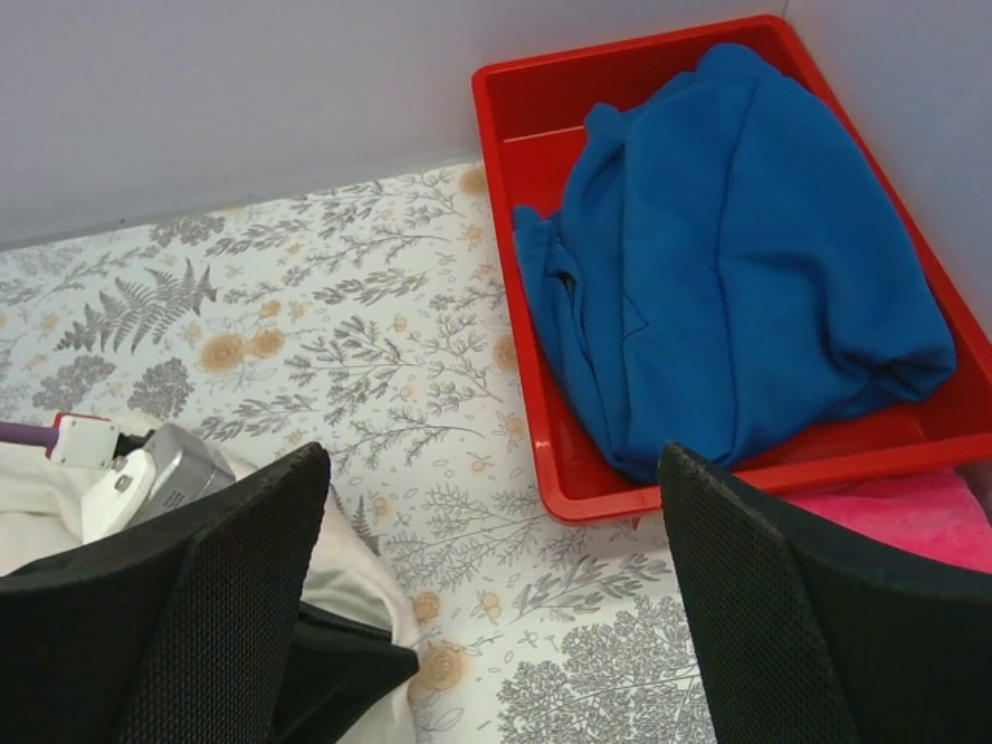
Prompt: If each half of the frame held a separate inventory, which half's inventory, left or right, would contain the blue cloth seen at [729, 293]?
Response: right

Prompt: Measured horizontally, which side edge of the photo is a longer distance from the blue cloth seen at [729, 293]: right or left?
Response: left

